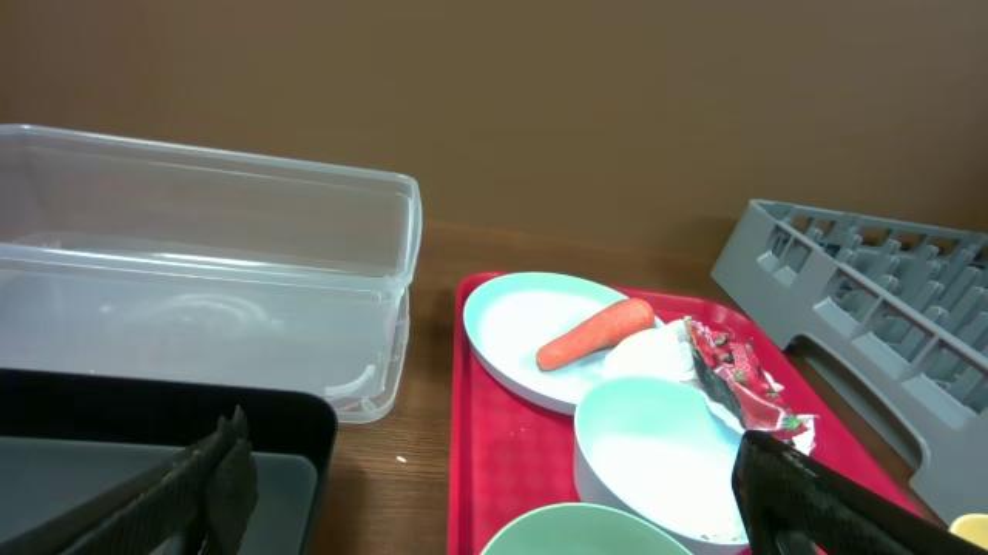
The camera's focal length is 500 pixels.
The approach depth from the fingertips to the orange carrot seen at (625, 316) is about 0.296 meters.
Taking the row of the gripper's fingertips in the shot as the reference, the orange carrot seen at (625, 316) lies above it.
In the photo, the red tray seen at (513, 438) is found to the right of the gripper.
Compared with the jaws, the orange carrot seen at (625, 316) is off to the right.
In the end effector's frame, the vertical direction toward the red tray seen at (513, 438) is down.
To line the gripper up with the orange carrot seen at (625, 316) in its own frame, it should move 0.111 meters right and 0.143 meters down.
